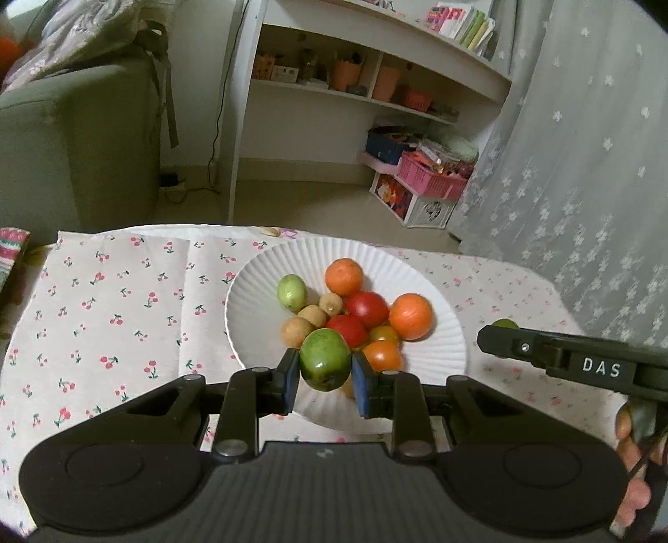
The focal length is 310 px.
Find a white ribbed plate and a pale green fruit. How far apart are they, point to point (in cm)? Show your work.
White ribbed plate: pixel (259, 287), depth: about 26.9 cm
Pale green fruit: pixel (292, 292), depth: about 25.8 cm
Difference across the image: about 3.0 cm
Depth difference = 26.9 - 25.8 = 1.1 cm
Distance = sqrt(difference across the image^2 + depth difference^2) = sqrt(3.0^2 + 1.1^2) = 3.2 cm
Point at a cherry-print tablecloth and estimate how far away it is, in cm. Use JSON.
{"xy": [104, 317], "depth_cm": 23.7}
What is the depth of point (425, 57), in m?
0.70
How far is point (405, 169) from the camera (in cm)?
116.1
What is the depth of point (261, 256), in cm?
28.5
